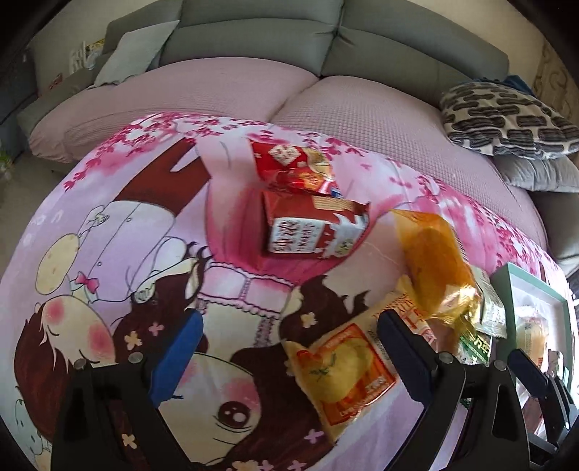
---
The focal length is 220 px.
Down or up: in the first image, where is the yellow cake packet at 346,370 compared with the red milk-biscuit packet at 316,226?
Down
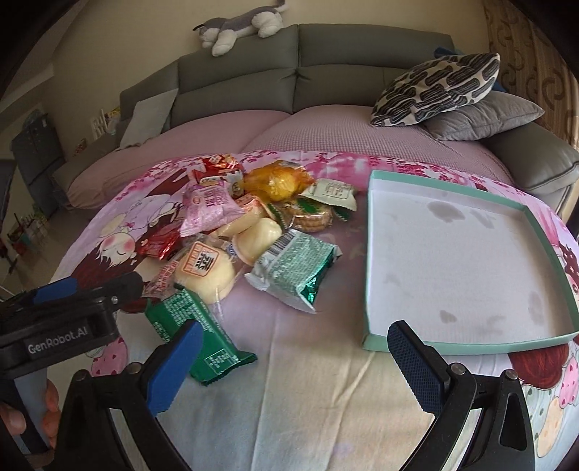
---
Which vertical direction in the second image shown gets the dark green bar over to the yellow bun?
Up
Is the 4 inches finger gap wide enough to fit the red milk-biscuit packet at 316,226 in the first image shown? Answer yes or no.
Yes
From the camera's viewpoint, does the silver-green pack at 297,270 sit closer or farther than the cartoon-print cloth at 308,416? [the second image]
Farther
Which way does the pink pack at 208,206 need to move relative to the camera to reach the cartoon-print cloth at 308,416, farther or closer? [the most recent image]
Closer
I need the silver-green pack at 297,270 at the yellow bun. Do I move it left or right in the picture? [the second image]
Left
